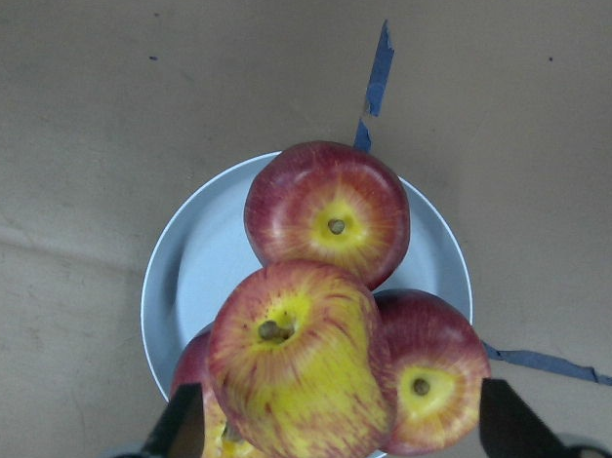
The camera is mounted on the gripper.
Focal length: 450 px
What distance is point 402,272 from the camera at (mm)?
Point 402,272 sits about 259 millimeters away.
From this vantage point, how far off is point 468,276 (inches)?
It's roughly 10 inches from the lens.
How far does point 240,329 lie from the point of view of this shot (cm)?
Estimated at 15 centimeters.
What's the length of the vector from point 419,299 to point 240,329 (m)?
Approximately 0.10 meters.
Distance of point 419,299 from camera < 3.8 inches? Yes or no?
No
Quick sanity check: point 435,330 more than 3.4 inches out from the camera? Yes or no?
Yes
